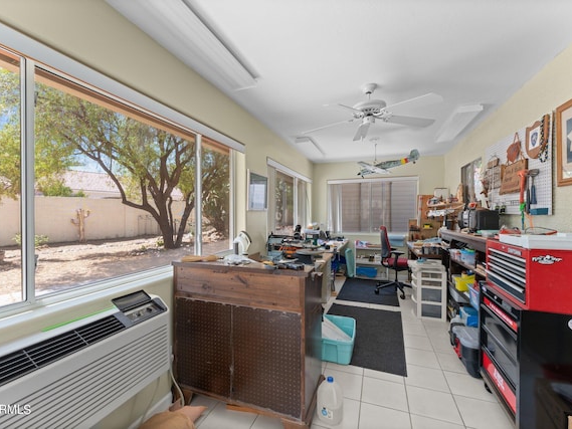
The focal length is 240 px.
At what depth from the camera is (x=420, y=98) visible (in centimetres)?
210

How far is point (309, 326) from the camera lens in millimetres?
1580

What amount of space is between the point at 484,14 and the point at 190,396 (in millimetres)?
3302

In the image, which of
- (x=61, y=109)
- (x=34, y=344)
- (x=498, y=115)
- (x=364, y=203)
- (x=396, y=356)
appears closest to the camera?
(x=34, y=344)

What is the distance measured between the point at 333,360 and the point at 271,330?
1.17 metres

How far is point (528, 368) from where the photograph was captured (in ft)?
4.61

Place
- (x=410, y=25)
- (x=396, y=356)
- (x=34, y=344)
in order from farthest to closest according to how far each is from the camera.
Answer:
(x=396, y=356) > (x=410, y=25) > (x=34, y=344)

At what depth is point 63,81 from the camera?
4.41ft

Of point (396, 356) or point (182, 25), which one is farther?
point (396, 356)

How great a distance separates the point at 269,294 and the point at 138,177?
1.31m

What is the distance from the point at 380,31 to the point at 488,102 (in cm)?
195

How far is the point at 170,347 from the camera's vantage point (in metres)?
1.69

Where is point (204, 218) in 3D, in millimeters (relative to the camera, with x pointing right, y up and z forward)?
(-850, -41, 2505)

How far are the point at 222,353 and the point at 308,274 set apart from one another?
2.74 feet

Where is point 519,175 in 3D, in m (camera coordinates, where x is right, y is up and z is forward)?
(2.23, 0.38, 2.38)

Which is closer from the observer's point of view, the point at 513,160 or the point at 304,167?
the point at 513,160

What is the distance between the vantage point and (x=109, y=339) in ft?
3.87

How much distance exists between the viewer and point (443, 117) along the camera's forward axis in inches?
128

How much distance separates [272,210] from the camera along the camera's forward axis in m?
3.93

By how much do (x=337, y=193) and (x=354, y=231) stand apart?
3.42 ft

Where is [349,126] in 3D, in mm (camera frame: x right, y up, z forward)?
(919, 1294, 3572)

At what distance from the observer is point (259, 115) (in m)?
3.16

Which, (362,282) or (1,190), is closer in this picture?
(1,190)
